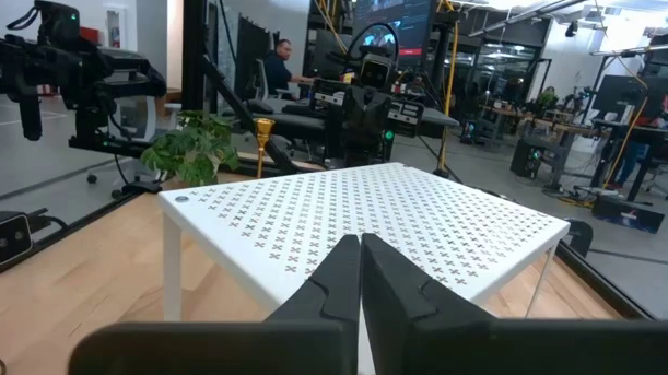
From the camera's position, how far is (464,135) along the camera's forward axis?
5.810 m

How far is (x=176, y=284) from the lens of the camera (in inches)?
10.16

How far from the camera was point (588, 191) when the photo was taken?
3.975m

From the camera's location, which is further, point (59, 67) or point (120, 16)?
point (120, 16)

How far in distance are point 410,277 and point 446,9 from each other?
1.435 meters

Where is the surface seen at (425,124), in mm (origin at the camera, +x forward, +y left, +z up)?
(1128, -289, 200)

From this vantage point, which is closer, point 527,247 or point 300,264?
point 300,264

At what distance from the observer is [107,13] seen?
4420 millimetres

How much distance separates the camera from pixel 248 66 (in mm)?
4841

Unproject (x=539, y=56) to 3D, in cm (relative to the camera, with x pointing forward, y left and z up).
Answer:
(508.0, -292.7, 186.7)

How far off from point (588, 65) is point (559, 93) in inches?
18.45

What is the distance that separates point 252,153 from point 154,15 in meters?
4.749

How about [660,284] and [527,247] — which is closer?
[527,247]

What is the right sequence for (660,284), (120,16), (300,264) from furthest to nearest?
(120,16), (660,284), (300,264)

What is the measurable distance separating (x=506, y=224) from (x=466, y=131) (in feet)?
19.288

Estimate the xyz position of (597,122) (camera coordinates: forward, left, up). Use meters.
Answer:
(3.794, -2.797, 0.684)

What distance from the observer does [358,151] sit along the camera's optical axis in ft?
2.453

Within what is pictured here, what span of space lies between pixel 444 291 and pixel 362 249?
0.029 m

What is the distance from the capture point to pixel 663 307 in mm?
2184

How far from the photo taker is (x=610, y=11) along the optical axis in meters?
4.583

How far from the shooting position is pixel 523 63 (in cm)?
518.5

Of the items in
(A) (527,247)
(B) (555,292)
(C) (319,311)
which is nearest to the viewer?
(C) (319,311)

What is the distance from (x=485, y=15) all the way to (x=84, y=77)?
5.791 metres
